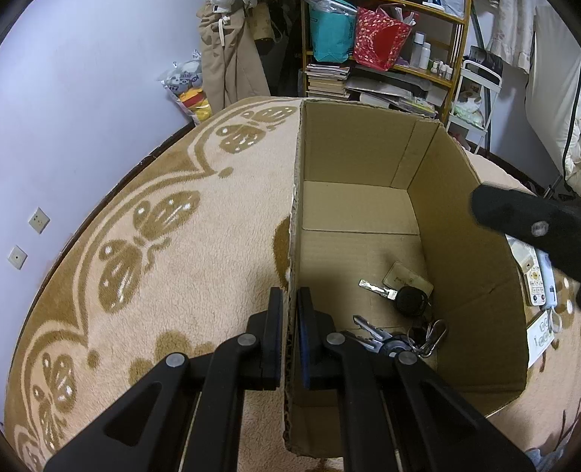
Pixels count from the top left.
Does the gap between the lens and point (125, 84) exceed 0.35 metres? yes
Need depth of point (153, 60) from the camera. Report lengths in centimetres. about 69.5 centimetres
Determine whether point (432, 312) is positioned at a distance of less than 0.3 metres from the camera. yes
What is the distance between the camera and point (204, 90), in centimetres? about 86.3 centimetres
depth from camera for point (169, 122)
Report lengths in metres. about 0.966 metres
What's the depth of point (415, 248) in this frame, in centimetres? about 22.3 centimetres
